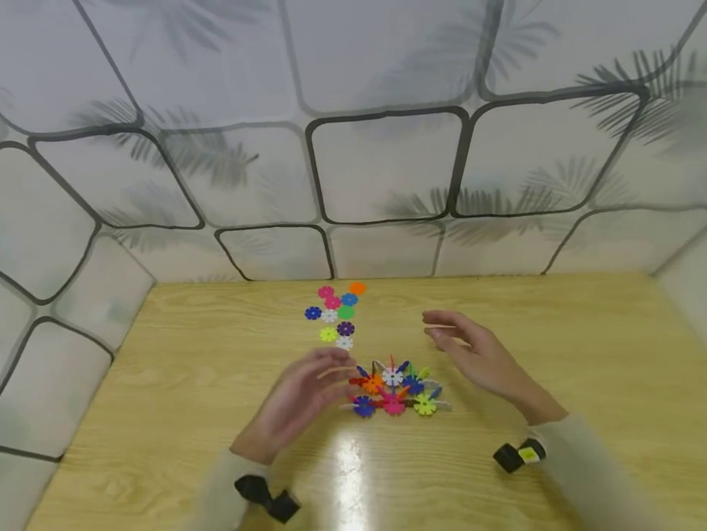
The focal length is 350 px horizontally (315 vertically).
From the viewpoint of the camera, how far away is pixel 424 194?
1.685 feet

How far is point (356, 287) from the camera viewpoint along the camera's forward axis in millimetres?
702

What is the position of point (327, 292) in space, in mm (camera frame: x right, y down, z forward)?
(-51, 60, 703)

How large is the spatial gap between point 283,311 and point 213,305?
14.5 cm

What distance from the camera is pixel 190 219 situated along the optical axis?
0.558 meters

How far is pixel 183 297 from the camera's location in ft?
2.305

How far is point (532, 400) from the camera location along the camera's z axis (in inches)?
16.65

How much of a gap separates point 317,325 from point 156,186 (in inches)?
14.64

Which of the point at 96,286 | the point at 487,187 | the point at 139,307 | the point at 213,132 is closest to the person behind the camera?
the point at 213,132

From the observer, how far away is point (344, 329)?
64.1 centimetres

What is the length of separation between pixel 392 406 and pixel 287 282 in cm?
33.8

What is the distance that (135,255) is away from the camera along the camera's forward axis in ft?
2.134

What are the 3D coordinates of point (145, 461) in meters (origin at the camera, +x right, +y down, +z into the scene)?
(-0.305, 0.320, 0.497)

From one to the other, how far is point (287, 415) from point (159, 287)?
1.579ft

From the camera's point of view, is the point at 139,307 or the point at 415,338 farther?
the point at 139,307

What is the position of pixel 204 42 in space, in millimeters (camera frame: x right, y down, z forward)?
(-150, -250, 346)

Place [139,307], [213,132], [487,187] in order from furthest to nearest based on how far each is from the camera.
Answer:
1. [139,307]
2. [487,187]
3. [213,132]

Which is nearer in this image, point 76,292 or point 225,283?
point 76,292

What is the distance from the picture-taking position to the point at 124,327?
641 mm

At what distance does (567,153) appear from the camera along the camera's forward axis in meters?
0.463

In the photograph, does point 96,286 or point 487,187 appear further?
point 96,286

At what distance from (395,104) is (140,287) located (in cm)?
61.3

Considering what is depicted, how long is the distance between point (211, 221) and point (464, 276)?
477mm
